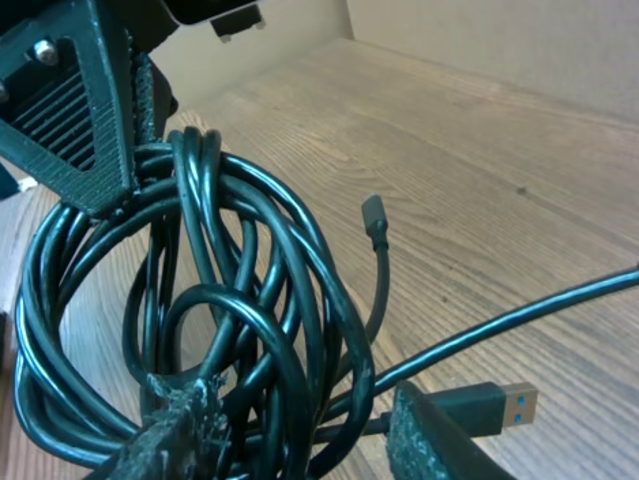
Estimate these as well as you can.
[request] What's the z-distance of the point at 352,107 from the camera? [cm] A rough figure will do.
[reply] 72 cm
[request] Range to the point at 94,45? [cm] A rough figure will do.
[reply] 14 cm
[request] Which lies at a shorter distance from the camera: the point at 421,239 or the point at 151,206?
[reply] the point at 151,206
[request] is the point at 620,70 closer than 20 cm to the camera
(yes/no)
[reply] no
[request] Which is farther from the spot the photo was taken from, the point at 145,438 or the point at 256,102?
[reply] the point at 256,102
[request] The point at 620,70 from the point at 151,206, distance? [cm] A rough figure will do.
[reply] 55 cm
